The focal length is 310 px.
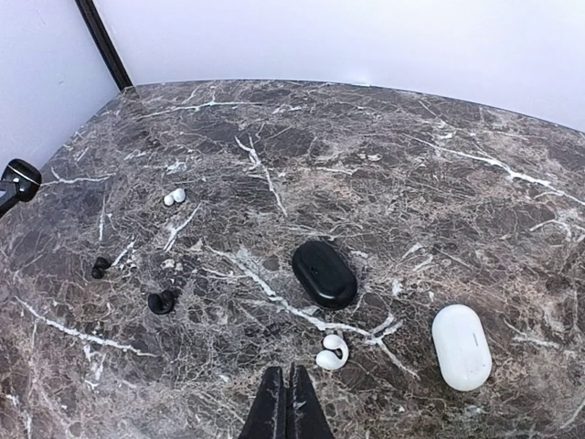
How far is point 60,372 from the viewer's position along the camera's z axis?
246 mm

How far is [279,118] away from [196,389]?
1.181 feet

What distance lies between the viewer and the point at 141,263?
0.316m

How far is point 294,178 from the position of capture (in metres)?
0.351

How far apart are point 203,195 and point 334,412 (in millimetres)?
272

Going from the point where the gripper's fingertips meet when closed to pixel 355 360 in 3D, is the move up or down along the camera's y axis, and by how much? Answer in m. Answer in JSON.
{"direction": "down", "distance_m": 0.055}

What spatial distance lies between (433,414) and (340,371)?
0.079 metres

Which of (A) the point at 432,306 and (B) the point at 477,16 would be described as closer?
(A) the point at 432,306

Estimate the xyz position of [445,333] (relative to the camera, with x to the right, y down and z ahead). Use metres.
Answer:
(0.118, 0.082, 0.197)

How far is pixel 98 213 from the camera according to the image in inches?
15.24

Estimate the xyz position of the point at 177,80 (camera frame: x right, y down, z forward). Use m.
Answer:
(-0.248, -0.325, 0.655)

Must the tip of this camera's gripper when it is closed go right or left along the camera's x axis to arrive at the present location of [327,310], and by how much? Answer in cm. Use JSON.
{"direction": "right", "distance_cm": 3.5}

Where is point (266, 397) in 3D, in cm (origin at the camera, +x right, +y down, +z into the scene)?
(-0.5, 4.6, 7.3)

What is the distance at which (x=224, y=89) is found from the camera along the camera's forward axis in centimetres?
53.4

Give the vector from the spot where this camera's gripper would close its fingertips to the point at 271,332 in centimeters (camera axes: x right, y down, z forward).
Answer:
(-1.0, 4.0, 15.2)

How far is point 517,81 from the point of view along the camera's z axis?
34.9 centimetres

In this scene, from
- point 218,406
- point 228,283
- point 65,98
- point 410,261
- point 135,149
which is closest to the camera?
point 218,406

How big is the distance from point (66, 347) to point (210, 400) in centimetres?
18.3

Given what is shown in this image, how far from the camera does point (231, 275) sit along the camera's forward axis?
0.287 meters

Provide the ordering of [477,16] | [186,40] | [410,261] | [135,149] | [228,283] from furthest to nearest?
[186,40] → [135,149] → [477,16] → [228,283] → [410,261]

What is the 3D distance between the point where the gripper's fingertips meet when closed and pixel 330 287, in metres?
0.148

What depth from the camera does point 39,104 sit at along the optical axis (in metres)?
0.531

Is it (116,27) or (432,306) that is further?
(116,27)

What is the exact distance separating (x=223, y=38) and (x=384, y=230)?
1.557 feet

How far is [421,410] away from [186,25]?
27.20 inches

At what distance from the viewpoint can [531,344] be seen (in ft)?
0.611

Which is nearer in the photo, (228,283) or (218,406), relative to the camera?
(218,406)
